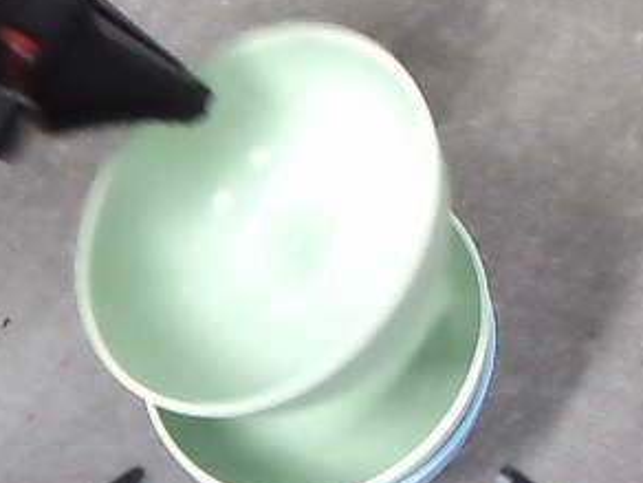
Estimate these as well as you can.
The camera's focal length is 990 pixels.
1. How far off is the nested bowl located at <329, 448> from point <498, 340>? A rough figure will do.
0.09 meters
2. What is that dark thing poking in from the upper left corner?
It looks like a black gripper finger or tool tip with a bit of red on it.
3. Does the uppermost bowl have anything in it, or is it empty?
It's empty
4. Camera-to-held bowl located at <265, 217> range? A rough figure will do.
0.37 meters
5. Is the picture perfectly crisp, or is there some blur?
Somewhat blurry
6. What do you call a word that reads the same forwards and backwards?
A word that reads the same in both directions is called a palindrome.
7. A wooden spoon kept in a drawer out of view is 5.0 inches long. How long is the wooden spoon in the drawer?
5.0 inches
